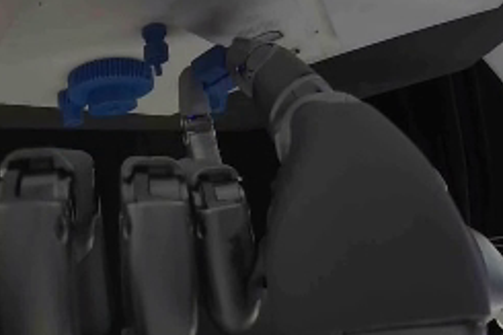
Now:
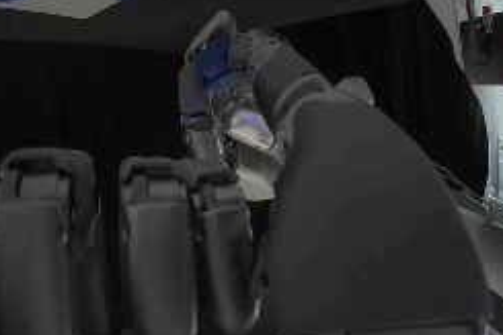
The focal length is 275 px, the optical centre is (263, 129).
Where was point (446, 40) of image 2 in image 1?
out of view
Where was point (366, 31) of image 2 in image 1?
[424, 95]
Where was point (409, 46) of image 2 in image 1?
[467, 105]
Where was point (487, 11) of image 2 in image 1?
out of view
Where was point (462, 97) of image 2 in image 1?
out of view
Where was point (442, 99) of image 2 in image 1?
out of view
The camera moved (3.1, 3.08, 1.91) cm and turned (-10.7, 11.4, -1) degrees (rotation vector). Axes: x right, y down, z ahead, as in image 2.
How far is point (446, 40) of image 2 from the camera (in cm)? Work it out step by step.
Match in image 1: out of view, so can't triangulate
Estimated depth ≈ 124.3 cm
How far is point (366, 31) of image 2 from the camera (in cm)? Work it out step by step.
Match in image 1: (424, 95)
Lens distortion: too large to triangulate
Estimated depth ≈ 120.1 cm
